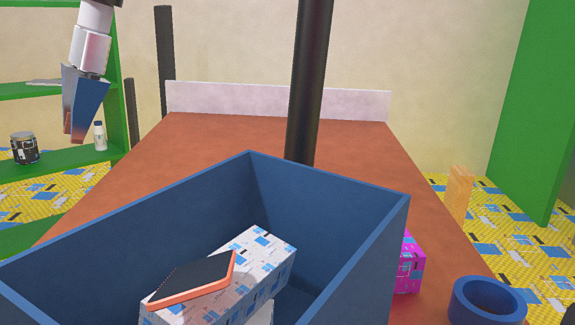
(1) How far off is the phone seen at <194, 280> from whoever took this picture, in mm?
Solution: 378 millimetres.
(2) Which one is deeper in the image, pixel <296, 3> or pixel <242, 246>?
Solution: Pixel <296, 3>.
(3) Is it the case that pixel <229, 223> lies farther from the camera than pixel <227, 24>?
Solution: No.
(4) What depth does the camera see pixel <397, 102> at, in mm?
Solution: 2769 millimetres.
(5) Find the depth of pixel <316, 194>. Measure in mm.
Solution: 593 millimetres.
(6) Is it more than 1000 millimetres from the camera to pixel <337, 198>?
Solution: No.
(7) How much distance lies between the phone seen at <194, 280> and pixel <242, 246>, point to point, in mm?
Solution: 179 millimetres.
